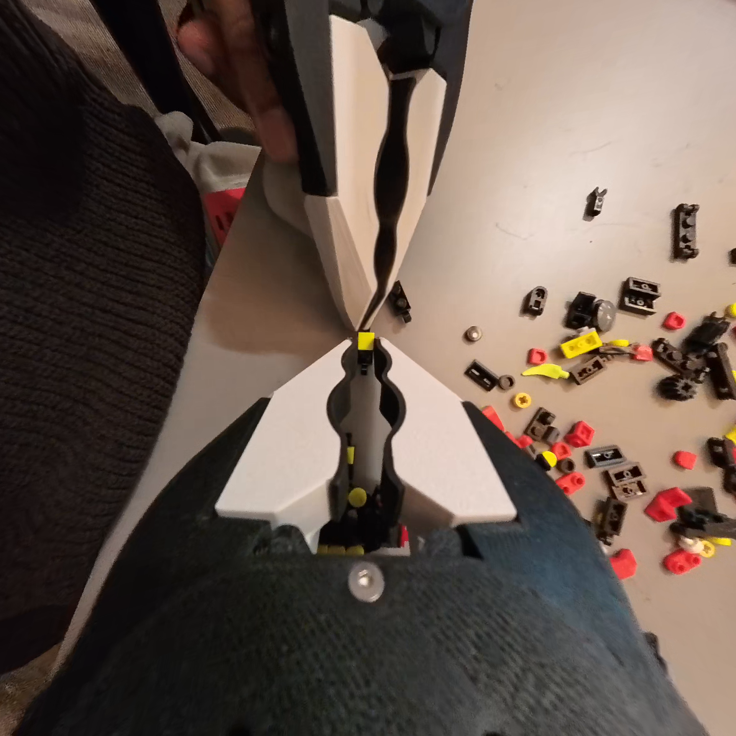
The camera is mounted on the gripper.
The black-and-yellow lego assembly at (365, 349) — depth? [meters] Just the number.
0.148

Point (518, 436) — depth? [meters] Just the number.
0.159

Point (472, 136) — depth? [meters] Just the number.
0.173

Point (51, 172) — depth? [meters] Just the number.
0.131

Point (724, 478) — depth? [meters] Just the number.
0.154

